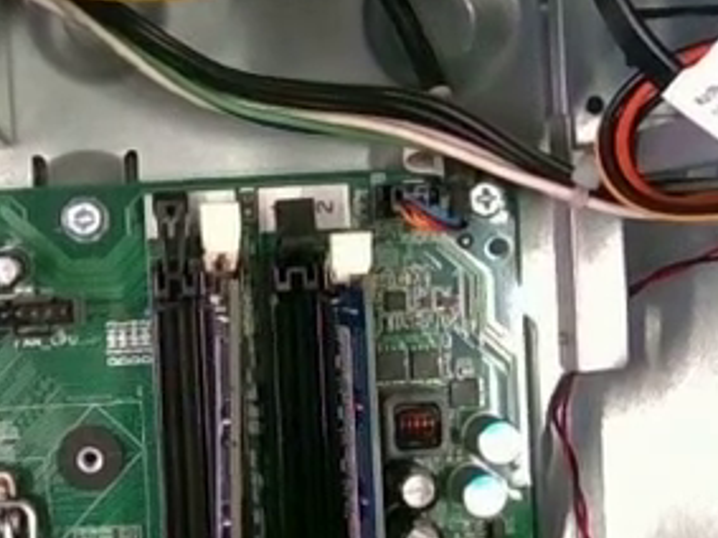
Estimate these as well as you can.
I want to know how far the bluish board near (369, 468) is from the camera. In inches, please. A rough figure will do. 6 in
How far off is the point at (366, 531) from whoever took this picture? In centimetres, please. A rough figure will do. 16 cm
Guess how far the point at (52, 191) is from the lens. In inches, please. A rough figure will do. 7 in
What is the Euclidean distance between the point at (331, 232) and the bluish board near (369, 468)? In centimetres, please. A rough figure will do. 4 cm
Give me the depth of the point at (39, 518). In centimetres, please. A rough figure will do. 18 cm
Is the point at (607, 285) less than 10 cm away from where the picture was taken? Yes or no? no
